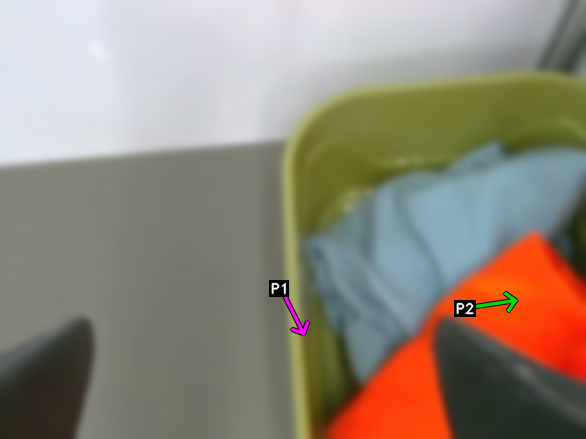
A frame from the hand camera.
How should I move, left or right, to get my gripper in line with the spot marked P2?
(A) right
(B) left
(A) right
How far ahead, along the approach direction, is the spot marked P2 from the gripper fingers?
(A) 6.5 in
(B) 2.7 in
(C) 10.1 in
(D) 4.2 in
(A) 6.5 in
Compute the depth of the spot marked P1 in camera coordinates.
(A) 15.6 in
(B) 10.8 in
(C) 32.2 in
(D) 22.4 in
(A) 15.6 in
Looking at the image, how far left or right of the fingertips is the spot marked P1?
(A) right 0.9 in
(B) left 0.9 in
(A) right 0.9 in
